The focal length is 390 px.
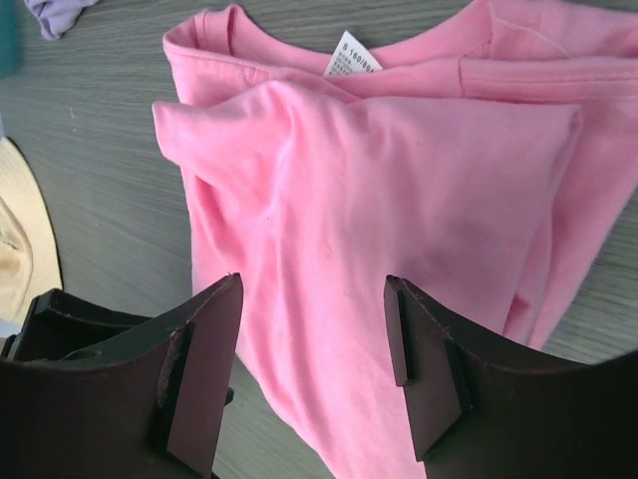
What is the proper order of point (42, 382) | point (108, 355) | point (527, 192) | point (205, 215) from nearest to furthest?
1. point (42, 382)
2. point (108, 355)
3. point (527, 192)
4. point (205, 215)

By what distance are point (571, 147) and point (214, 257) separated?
0.185m

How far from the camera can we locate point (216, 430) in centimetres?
11.6

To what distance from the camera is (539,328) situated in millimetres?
158

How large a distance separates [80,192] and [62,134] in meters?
0.066

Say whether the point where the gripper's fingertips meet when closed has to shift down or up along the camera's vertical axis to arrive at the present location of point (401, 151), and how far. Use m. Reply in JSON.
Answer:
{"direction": "up", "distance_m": 0.050}

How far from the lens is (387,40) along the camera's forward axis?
0.593 ft

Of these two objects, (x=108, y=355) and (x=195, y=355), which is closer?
(x=108, y=355)

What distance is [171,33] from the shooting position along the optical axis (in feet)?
0.758

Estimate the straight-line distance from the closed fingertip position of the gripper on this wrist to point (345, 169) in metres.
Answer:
0.049

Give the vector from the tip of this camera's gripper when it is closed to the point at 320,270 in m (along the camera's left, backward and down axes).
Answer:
(-0.003, -0.033, -0.003)

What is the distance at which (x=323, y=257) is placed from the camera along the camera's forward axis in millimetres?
179

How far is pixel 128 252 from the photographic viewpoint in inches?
15.64

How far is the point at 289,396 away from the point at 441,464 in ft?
0.430

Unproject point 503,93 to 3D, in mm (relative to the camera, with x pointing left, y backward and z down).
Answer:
(-66, -140, -53)

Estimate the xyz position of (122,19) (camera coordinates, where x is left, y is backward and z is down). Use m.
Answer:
(0.159, -0.310, -0.176)

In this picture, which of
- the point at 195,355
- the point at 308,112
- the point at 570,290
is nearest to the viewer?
the point at 195,355

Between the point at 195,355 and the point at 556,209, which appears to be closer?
the point at 195,355

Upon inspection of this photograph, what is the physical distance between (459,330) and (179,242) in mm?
285

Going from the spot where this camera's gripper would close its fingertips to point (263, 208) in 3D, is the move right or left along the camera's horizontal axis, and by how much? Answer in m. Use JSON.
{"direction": "left", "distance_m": 0.028}

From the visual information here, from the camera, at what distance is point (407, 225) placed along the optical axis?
146 millimetres

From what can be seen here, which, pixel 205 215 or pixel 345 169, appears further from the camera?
pixel 205 215

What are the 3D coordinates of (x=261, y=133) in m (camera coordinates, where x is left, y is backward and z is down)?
(0.028, -0.189, -0.051)

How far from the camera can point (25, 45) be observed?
0.438 meters

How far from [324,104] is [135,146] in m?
0.241

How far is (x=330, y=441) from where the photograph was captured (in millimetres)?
195

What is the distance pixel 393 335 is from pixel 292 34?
0.551 ft
